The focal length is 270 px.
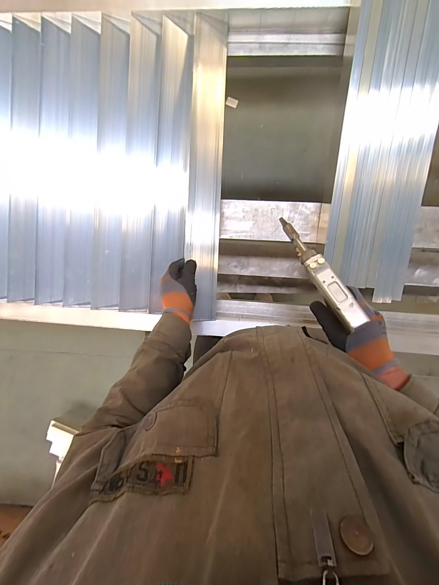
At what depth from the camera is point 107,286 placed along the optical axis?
2.209ft

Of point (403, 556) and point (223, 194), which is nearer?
point (403, 556)

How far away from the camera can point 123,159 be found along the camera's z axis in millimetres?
641

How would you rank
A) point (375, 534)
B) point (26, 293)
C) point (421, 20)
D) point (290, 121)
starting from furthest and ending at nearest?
point (290, 121) → point (26, 293) → point (421, 20) → point (375, 534)

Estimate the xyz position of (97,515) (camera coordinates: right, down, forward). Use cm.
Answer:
(-9.3, 16.9, 20.8)

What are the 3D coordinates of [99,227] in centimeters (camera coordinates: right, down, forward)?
(-29.8, -16.2, 65.6)

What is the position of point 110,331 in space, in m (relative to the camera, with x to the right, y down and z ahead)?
(-0.637, 0.224, 1.564)

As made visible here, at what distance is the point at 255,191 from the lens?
55.11 inches

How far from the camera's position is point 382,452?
20.9 centimetres

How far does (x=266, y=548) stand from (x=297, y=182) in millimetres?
1420

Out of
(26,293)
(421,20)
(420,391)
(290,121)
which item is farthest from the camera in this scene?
(290,121)

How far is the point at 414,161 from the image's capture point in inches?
21.76

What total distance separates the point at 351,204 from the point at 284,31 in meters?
0.458

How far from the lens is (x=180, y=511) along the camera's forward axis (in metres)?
0.196

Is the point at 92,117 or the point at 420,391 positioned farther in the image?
the point at 92,117

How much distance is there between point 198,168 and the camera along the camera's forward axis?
60.3 cm

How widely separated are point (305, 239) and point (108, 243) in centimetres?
49.5

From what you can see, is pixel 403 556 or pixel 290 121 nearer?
pixel 403 556

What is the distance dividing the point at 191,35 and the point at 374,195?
0.565 metres

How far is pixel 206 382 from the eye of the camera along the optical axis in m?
0.324

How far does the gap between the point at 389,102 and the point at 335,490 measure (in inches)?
26.92

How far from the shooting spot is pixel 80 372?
157.5 cm

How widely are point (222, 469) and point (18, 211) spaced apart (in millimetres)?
760
